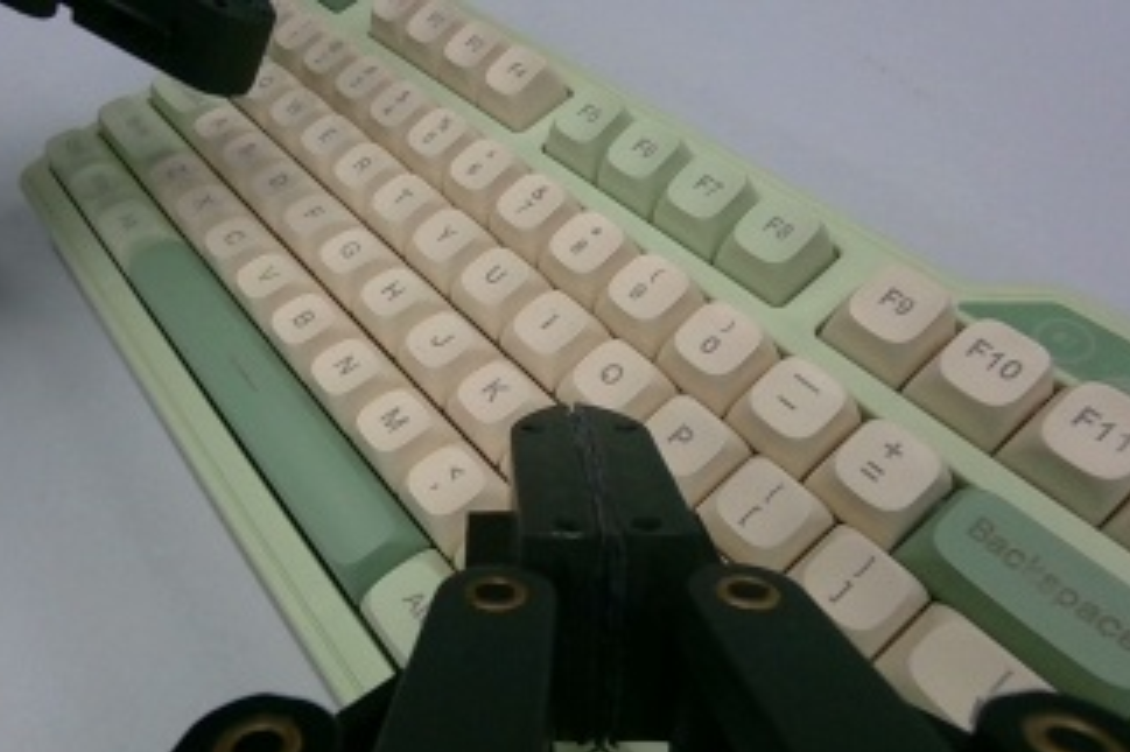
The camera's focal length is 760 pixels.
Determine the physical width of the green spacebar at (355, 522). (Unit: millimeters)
18mm.
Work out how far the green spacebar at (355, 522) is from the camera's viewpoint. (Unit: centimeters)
14.5cm.
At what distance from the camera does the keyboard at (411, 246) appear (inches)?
7.2in.
